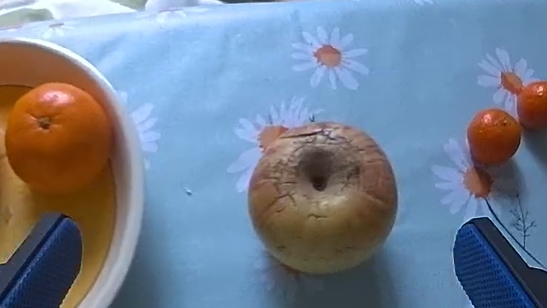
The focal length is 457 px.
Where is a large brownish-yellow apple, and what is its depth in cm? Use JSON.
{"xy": [322, 199], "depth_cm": 19.2}
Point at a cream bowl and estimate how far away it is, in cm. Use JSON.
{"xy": [119, 111], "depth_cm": 23.0}
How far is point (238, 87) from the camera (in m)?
0.291
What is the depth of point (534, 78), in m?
0.325
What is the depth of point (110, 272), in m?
0.186
